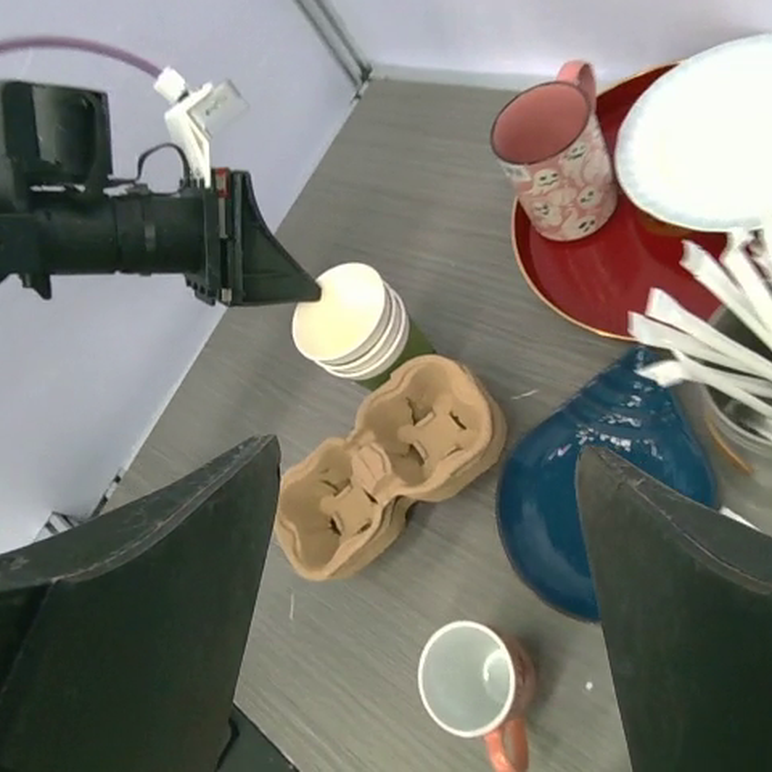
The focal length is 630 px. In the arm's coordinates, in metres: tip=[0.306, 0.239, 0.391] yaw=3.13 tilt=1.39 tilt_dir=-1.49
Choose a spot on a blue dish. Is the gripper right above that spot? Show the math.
Blue dish: at (624, 414)
Going straight down, the gripper lands at: (660, 634)
Error right in the image ≈ 0.002 m
Error up in the image ≈ 0.160 m
Image right, in the arm's axes = (cos(yaw), sin(yaw)) = (cos(3.13), sin(3.13)) = (-1.000, 0.012)
Image up, in the arm's axes = (-sin(yaw), cos(yaw)) = (-0.012, -1.000)
Move = error right × image right + error up × image up = 0.002 × (-1.000, 0.012) + 0.160 × (-0.012, -1.000) = (-0.004, -0.160) m
New position = tip + move = (0.306, 0.239) + (-0.004, -0.160) = (0.302, 0.079) m
Length of the move = √((-0.004)² + (-0.160)²) = 0.160 m
Lined up (within 0.02 m)? 0.160 ≥ 0.02, so no
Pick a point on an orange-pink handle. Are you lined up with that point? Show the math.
Orange-pink handle: at (507, 743)
Going straight down, the gripper lands at: (660, 634)
Error right in the image ≈ -0.097 m
Error up in the image ≈ -0.068 m
Image right, in the arm's axes = (cos(yaw), sin(yaw)) = (cos(3.13), sin(3.13)) = (-1.000, 0.012)
Image up, in the arm's axes = (-sin(yaw), cos(yaw)) = (-0.012, -1.000)
Move = error right × image right + error up × image up = -0.097 × (-1.000, 0.012) + (-0.068) × (-0.012, -1.000) = (0.098, 0.067) m
New position = tip + move = (0.306, 0.239) + (0.098, 0.067) = (0.404, 0.306) m
Length of the move = √(0.098² + 0.067²) = 0.119 m
Lined up (within 0.02 m)? 0.119 ≥ 0.02, so no
